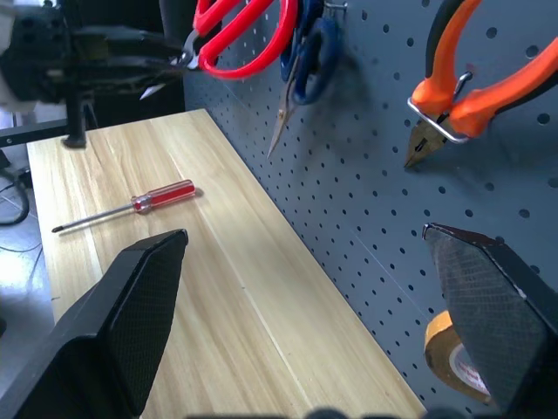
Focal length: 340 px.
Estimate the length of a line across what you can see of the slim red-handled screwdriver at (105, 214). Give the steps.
Physical span ≈ 18.6 cm
Edge pixels: (53, 232), (194, 186)
Span in the image = √((194 - 53)² + (232 - 186)²) = 148 px
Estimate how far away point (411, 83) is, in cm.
22.9
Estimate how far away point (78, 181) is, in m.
0.495
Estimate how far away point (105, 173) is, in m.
0.511
